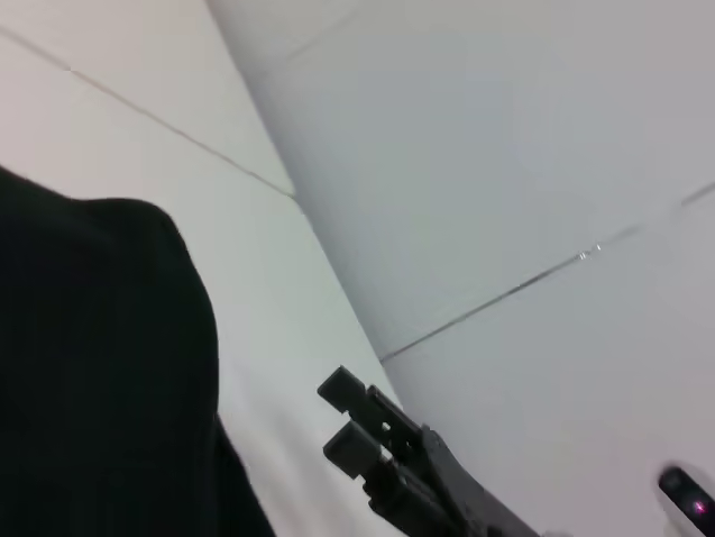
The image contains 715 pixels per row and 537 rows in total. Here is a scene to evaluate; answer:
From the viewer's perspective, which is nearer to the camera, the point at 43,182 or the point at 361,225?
the point at 43,182

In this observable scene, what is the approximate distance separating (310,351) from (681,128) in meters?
0.43

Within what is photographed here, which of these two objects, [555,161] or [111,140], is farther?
[555,161]

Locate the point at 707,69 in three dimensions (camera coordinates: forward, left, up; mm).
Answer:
(672, -338, 193)

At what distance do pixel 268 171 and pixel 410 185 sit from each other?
0.16 metres

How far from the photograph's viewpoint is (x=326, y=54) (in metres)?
0.77

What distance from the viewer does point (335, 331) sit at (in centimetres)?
62.7

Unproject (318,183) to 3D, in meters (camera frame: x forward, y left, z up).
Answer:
(0.766, 0.044, 0.095)

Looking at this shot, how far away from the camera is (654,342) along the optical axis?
0.68m

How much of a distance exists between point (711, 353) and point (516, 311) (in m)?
0.18

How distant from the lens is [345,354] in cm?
61.9

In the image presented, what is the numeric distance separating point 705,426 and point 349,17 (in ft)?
1.83

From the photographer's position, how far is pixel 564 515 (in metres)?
0.69

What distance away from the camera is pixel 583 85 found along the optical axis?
701 millimetres

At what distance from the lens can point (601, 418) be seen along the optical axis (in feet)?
2.26

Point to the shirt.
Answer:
[100, 358]

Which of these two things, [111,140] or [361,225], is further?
[361,225]

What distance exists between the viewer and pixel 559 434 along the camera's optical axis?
0.70 metres
